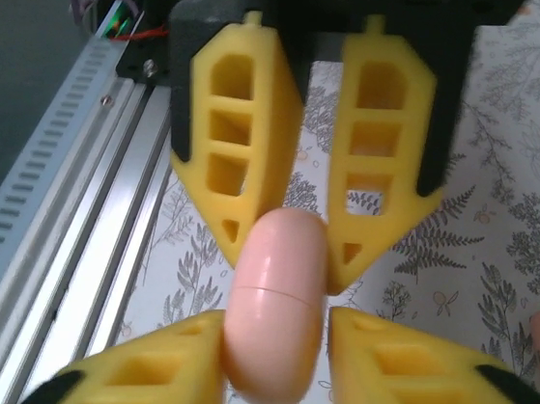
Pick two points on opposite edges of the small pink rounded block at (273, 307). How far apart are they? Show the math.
Physical span ≈ 2.0 cm
Endpoints: (228, 301), (322, 314)
Apparent span = √((322 − 228)² + (314 − 301)²) = 95 px
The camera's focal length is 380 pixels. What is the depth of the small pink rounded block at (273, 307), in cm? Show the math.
Distance = focal length × physical span ÷ apparent span = 380 × 2.0 ÷ 95 = 8.0 cm
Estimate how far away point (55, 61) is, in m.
0.37
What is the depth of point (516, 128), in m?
0.32
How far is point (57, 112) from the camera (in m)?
0.34
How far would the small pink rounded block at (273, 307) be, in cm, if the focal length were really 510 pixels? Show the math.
Distance = focal length × physical span ÷ apparent span = 510 × 2.0 ÷ 95 = 10.7 cm
